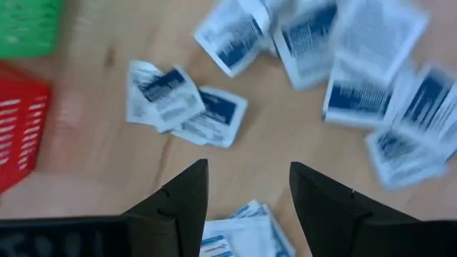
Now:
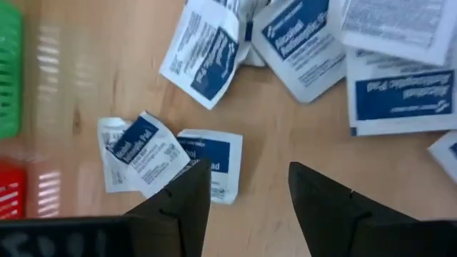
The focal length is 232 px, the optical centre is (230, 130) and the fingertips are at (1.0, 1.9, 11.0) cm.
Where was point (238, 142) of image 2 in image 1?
[243, 106]
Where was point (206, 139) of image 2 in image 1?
[219, 97]
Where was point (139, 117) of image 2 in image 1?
[174, 68]
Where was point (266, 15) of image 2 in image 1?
[290, 22]
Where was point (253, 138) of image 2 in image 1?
[254, 104]
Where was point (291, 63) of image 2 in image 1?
[296, 60]
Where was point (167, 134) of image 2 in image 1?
[191, 86]
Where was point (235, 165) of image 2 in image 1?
[237, 121]
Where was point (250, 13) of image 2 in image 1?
[277, 15]
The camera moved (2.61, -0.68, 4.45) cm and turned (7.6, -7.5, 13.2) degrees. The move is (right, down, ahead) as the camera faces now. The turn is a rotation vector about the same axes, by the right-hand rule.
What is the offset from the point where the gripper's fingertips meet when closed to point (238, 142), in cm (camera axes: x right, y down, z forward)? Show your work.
In image 1: (243, 106)
Lens distortion: small
With the camera's turn undone = (243, 106) rotated by (-7.6, 7.5, -13.2) degrees = (271, 131)
Parallax in x = 271 - 238 = 33 px
Pixels from centre = 271 - 230 = 41 px
Depth = (focal length * move right - pixels from centre * move ahead) / parallax = (232 * 2.61 - 41 * 4.45) / 33 = (605.52 - 182.45) / 33 = 423.07 / 33 = 12.8 cm
Right of the camera = (x - centre x) * depth / focal length = (238 - 230) * 12.8 / 232 = 0.4 cm
Down from the camera = (y - centre y) * depth / focal length = (142 - 130) * 12.8 / 232 = 0.7 cm
Offset = (right, down, depth) - fingertips = (0.4, 0.7, 12.8) - (1.0, 1.9, 11.0) = (-0.6, -1.2, 1.8) cm
Between the fingers? no
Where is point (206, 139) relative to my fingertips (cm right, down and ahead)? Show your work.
In image 1: (219, 97)
Lens distortion: small
With the camera's turn undone = (219, 97) rotated by (-7.6, 7.5, -13.2) degrees = (245, 128)
Parallax in x = 245 - 206 = 39 px
Pixels from centre = 245 - 230 = 15 px
Depth = (focal length * move right - pixels from centre * move ahead) / parallax = (232 * 2.61 - 15 * 4.45) / 39 = (605.52 - 66.75) / 39 = 538.77 / 39 = 13.8 cm
Right of the camera = (x - centre x) * depth / focal length = (206 - 230) * 13.8 / 232 = -1.4 cm
Down from the camera = (y - centre y) * depth / focal length = (139 - 130) * 13.8 / 232 = 0.5 cm
Offset = (right, down, depth) - fingertips = (-1.4, 0.5, 13.8) - (1.0, 1.9, 11.0) = (-2.4, -1.4, 2.8) cm
Between the fingers? no
